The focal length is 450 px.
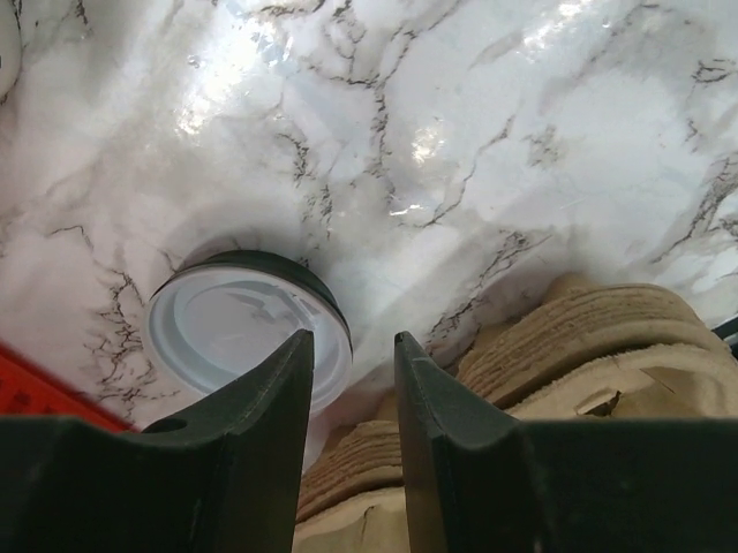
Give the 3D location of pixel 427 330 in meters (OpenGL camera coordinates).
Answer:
(0.027, -0.024, -0.225)

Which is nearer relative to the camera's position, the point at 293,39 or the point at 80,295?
the point at 293,39

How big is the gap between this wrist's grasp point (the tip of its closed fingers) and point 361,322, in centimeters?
7.2

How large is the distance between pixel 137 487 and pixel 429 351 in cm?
19.7

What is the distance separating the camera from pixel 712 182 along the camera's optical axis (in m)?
0.18

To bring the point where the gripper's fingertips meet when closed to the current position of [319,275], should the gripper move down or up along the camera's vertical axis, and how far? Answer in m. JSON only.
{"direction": "up", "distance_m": 0.021}

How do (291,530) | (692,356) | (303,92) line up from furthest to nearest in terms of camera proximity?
(303,92) > (692,356) > (291,530)

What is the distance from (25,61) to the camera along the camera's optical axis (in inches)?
6.10

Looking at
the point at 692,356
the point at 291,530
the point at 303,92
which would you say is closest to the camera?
the point at 291,530

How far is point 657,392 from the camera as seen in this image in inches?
7.79

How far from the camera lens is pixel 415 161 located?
0.581ft

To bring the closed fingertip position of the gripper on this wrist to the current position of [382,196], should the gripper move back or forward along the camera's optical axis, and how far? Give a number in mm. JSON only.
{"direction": "forward", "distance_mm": 36}

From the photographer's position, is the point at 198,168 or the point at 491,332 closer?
the point at 198,168

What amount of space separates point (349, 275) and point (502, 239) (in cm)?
6.9

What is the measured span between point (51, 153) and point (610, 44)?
0.21m

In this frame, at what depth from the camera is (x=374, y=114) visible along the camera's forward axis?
0.17 metres

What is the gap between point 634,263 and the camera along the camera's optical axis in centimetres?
20.5

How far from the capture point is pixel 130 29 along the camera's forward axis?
0.491 ft

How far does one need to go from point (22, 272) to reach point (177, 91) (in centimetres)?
11.7

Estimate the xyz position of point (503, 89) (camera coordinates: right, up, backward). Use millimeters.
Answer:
(47, 70, -162)

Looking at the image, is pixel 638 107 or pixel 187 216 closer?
pixel 638 107

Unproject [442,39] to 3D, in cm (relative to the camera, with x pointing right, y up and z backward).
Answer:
(2.4, 8.3, -15.3)

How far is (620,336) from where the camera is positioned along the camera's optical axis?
0.14m

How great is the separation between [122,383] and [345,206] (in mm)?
161

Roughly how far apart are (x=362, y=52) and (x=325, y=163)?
0.138 ft

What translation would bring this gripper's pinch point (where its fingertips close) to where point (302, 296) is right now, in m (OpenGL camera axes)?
(-0.022, 0.013, -0.033)

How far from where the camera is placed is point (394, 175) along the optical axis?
180 mm
